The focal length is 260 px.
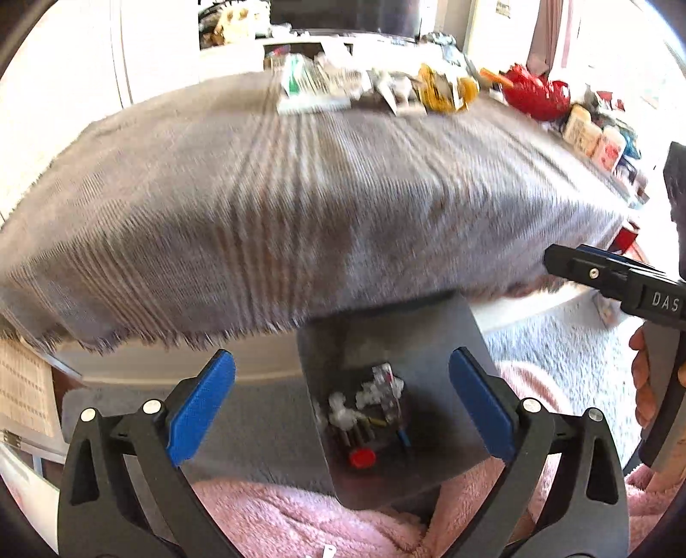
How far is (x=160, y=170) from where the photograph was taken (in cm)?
14.5

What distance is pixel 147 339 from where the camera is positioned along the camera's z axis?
0.20 meters

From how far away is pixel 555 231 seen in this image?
0.21 meters

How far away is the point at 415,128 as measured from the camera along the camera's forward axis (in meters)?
0.21

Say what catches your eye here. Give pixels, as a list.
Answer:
- red cap (362, 458)

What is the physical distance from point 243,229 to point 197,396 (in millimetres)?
89

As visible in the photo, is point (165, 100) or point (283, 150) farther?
point (165, 100)

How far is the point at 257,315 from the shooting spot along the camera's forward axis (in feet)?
0.68

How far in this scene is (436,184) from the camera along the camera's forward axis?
0.15m

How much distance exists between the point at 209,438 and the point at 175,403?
401 millimetres

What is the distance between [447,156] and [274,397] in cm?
41.6

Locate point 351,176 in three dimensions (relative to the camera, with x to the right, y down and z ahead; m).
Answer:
(0.005, -0.056, 0.141)

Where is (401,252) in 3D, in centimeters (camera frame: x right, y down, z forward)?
(4.0, -1.7, 18.0)

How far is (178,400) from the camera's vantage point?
0.221 ft

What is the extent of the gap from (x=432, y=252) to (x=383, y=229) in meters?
0.05

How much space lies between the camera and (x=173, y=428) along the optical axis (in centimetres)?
5.5

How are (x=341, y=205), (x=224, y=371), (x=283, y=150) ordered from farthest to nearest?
(x=283, y=150)
(x=341, y=205)
(x=224, y=371)
